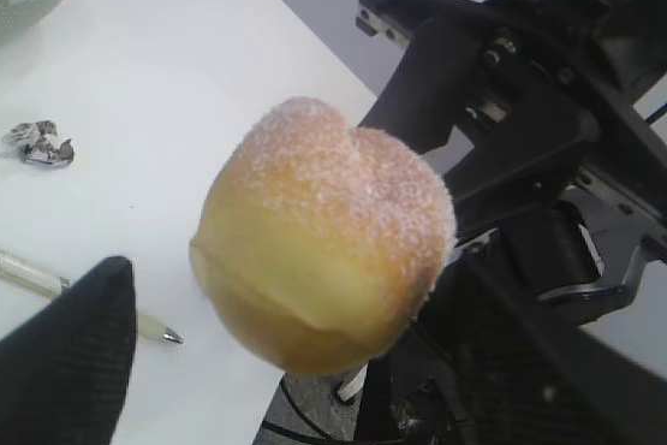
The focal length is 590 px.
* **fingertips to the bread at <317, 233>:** 19 mm
